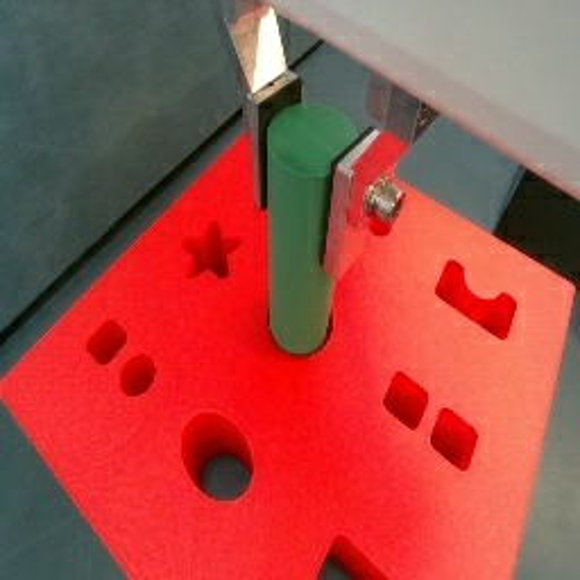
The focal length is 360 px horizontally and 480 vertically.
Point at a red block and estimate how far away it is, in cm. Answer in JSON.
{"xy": [408, 445], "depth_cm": 16.5}
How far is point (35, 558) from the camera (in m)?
0.186
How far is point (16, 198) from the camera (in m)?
0.244
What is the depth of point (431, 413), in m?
0.171
